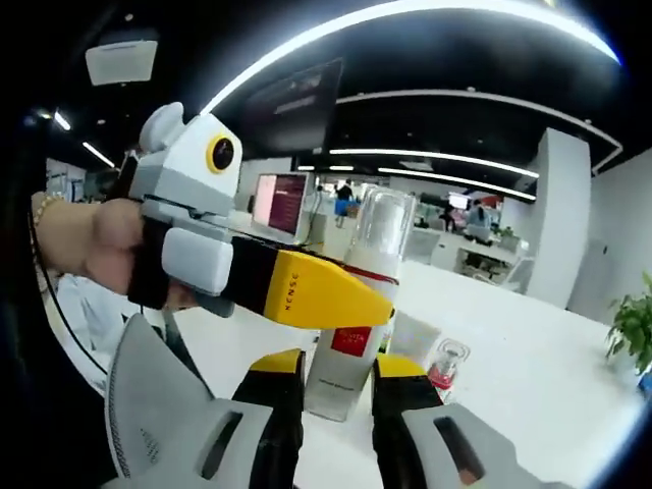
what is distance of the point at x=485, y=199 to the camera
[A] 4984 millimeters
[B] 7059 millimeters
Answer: [A]
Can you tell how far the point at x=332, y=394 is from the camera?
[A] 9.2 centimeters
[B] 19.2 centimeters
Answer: [A]
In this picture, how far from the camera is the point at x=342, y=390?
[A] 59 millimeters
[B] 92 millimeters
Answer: [B]
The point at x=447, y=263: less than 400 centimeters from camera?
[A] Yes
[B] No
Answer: [A]
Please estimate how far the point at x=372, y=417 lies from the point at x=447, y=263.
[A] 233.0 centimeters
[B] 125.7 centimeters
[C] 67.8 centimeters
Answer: [A]
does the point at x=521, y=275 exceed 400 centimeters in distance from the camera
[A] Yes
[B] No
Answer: [B]
